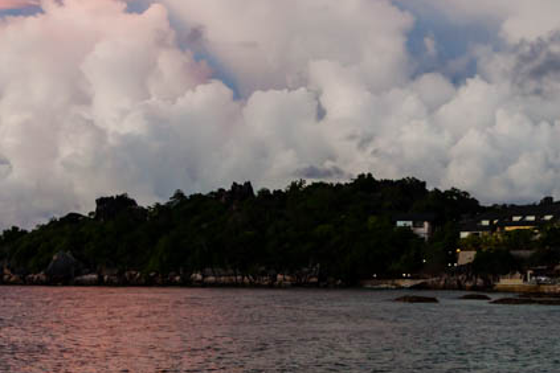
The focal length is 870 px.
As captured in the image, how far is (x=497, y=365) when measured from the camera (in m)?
54.4

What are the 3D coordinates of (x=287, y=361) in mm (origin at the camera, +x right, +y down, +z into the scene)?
(615, 11298, 57132)

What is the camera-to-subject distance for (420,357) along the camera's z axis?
5971 centimetres

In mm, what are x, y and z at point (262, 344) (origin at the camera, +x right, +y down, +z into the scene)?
(-1238, 12546, 70433)

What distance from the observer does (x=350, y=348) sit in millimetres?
66871

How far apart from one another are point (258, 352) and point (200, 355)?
4.25 meters

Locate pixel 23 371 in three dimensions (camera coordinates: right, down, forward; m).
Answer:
(-15.23, 11.00, 54.32)

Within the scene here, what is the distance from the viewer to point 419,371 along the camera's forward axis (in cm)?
5197

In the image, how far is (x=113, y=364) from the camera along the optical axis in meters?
57.4

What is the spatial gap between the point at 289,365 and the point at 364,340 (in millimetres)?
20738

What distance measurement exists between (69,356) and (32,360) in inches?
115

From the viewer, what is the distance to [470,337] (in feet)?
250

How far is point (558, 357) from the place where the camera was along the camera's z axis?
5912 cm

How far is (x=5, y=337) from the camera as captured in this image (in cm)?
8133

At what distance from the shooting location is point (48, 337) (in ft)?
264
